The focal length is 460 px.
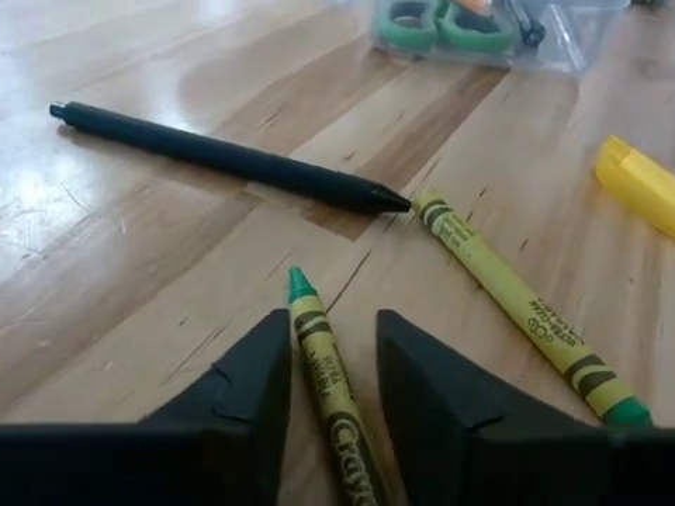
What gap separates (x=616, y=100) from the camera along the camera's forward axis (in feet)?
0.66

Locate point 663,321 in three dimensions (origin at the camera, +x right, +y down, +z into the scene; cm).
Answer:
(8.3, 1.8, 12.4)

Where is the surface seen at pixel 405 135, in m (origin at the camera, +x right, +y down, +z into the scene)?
(0.024, -0.042, 0.166)

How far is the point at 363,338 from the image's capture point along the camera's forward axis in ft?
0.37

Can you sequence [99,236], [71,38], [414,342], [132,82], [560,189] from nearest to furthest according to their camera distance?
1. [414,342]
2. [99,236]
3. [560,189]
4. [132,82]
5. [71,38]

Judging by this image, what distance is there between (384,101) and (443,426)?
0.466 ft

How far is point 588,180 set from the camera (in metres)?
0.16

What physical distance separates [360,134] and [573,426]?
125 mm

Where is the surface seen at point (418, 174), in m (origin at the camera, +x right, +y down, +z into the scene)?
(0.026, -0.025, 0.152)

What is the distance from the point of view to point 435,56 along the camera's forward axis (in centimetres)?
21.5

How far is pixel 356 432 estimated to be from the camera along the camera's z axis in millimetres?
91

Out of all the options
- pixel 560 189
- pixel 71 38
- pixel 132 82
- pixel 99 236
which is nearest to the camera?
pixel 99 236

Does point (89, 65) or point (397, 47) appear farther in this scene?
point (397, 47)

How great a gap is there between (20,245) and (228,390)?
96mm

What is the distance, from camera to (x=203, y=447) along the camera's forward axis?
37 mm

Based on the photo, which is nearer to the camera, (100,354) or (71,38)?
(100,354)

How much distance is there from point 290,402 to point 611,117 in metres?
0.17

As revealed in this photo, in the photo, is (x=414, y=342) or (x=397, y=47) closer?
(x=414, y=342)

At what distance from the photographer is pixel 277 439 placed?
0.08 meters

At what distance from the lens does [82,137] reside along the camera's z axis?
0.16 m

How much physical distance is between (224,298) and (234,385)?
51mm

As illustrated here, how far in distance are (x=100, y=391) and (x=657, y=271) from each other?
149 mm

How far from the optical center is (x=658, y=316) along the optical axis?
0.12m
